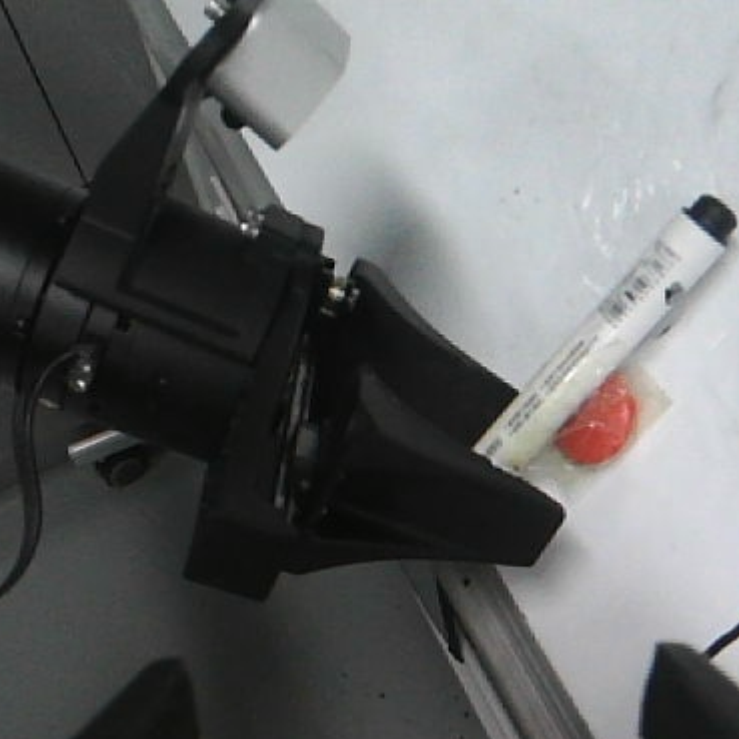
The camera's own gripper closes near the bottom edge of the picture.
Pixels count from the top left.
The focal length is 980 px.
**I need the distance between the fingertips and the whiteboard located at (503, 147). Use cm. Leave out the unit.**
25.9

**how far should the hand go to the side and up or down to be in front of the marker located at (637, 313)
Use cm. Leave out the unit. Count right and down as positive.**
(+6.2, -1.2)

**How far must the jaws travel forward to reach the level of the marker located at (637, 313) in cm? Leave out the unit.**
17.6

